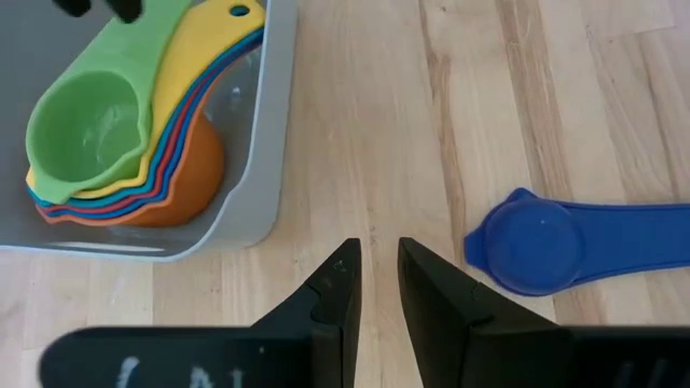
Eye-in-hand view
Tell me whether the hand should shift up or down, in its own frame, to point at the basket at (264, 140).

up

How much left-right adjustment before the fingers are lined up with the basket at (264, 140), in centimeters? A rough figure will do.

left 5 cm

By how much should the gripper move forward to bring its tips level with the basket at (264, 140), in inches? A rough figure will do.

3 in

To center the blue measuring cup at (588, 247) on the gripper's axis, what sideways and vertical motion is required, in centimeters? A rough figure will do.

right 11 cm, down 3 cm

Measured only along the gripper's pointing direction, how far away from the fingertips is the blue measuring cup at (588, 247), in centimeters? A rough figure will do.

6 cm

